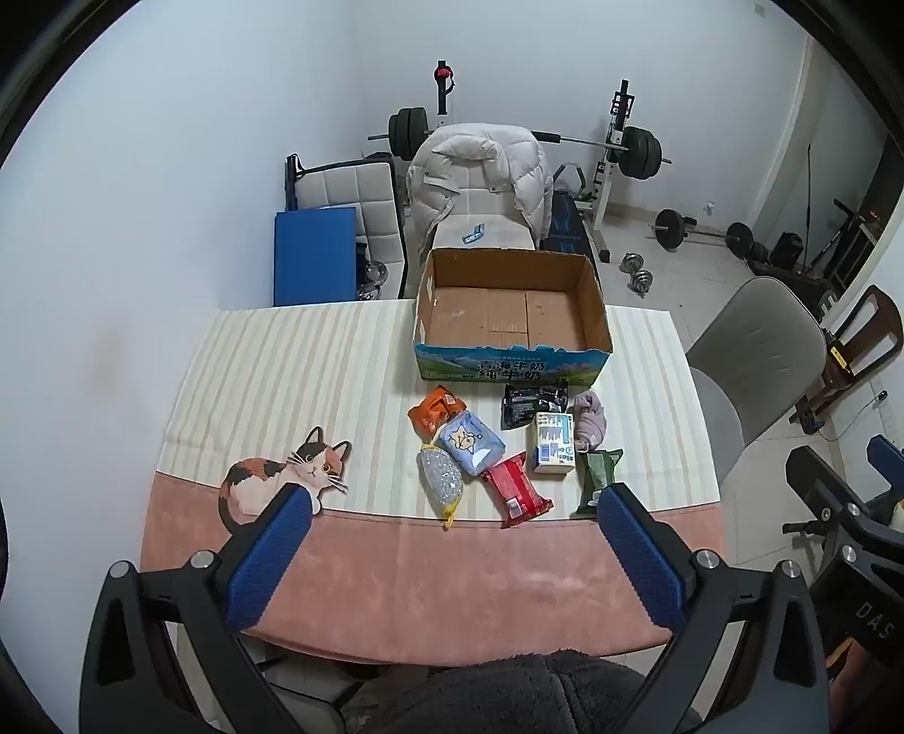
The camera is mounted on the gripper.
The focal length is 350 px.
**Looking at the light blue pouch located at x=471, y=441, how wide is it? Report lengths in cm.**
Roughly 10 cm.

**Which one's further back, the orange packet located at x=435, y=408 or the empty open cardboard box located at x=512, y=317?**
I think the empty open cardboard box.

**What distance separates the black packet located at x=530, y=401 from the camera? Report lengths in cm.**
The camera is 58 cm from the black packet located at x=530, y=401.

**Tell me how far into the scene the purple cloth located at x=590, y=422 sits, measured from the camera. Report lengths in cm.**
It's 53 cm away.

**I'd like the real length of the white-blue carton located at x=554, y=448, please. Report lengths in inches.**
About 4 in, I think.

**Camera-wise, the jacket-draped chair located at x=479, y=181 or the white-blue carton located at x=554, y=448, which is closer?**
The white-blue carton is closer to the camera.

